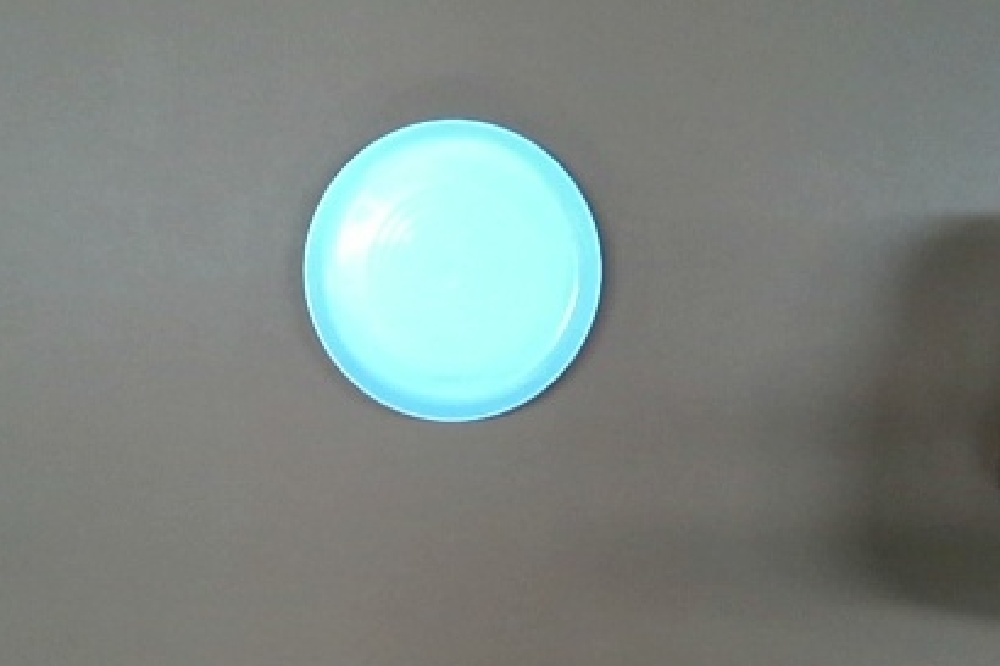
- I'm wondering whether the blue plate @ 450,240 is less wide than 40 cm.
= yep
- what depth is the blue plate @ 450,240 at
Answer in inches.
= 23.5
